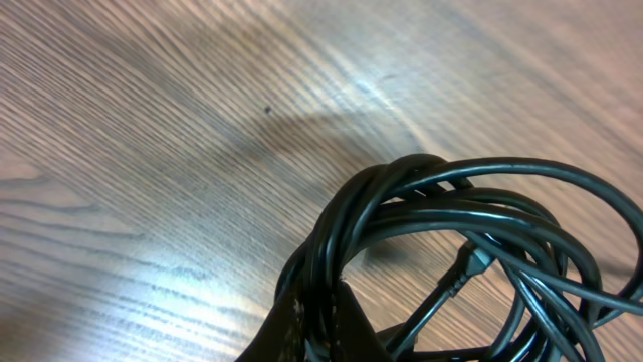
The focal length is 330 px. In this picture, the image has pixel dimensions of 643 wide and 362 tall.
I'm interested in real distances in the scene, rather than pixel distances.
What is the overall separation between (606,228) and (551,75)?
132 millimetres

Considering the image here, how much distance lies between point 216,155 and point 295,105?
0.058m

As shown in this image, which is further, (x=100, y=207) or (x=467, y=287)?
(x=467, y=287)

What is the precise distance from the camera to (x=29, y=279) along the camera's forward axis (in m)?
0.205

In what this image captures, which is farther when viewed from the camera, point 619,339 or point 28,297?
point 619,339

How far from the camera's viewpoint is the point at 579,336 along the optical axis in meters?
0.117

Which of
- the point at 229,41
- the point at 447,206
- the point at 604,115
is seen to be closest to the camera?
the point at 447,206

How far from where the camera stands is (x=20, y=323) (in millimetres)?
211

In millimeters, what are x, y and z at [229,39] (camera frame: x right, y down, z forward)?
(-53, -81, 186)

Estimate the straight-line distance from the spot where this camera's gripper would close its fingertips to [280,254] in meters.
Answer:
0.131

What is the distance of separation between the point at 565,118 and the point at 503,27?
0.078 meters

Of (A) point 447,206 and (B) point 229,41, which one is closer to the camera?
(A) point 447,206

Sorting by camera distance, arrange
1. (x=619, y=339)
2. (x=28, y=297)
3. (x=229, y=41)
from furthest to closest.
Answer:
(x=619, y=339), (x=28, y=297), (x=229, y=41)

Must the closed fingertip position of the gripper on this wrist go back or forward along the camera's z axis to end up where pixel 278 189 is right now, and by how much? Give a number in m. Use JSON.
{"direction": "forward", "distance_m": 0.116}

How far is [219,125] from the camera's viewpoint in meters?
0.197

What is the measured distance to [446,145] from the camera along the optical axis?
218 millimetres

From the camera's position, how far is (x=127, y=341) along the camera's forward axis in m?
0.223

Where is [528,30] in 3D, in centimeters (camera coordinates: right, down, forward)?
(13.2, -9.7, 20.7)

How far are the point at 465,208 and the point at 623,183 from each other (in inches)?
8.97

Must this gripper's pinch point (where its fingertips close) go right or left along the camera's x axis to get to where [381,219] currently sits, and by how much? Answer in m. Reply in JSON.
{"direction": "right", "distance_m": 0.020}

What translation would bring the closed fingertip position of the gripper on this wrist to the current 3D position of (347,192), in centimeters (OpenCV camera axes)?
(0.9, -3.0, 0.6)

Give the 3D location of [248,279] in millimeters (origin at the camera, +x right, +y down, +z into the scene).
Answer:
(-51, 66, 223)

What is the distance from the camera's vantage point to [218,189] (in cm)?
20.6

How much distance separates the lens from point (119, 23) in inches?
6.99

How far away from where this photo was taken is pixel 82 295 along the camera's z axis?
0.694 feet

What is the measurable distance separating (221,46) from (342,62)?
0.071 m

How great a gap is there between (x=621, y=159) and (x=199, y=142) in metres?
0.298
